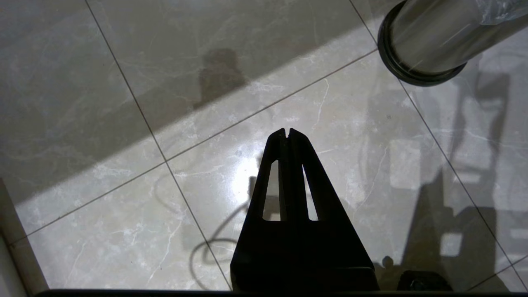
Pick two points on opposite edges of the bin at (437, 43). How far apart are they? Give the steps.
Actual size ≈ 24.1 cm
Edge pixels: (377, 43), (498, 43)
Size in pixels = 498 - 377 = 121 px
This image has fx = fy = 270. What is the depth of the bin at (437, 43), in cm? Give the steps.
Distance = focal length × actual size / size in pixels = 270 × 24.1 / 121 = 53.8 cm
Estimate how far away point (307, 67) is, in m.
0.655
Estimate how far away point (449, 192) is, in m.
0.621
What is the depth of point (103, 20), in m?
0.666
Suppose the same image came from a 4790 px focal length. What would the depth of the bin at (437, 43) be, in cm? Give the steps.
Distance = focal length × actual size / size in pixels = 4790 × 24.1 / 121 = 954.0 cm
